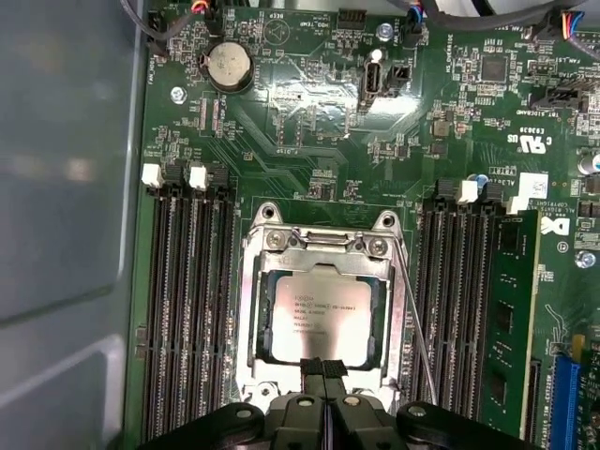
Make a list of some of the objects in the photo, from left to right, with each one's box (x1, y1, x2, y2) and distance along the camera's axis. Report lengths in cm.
1. green motherboard: [125, 8, 600, 448], 17.1 cm
2. black RAM slot: [142, 199, 168, 442], 17.1 cm
3. black RAM slot: [151, 199, 174, 438], 17.4 cm
4. black RAM slot: [159, 199, 185, 434], 17.3 cm
5. black RAM slot: [168, 200, 190, 430], 17.3 cm
6. black RAM slot: [173, 199, 199, 427], 17.4 cm
7. black RAM slot: [178, 199, 203, 424], 17.5 cm
8. black RAM slot: [190, 201, 213, 419], 17.4 cm
9. black RAM slot: [196, 202, 216, 416], 17.4 cm
10. black RAM slot: [204, 202, 224, 412], 17.3 cm
11. black RAM slot: [209, 202, 233, 412], 17.2 cm
12. silver CPU processor: [236, 202, 407, 411], 16.5 cm
13. black RAM slot: [525, 359, 541, 443], 16.4 cm
14. blue connector: [549, 356, 580, 450], 16.5 cm

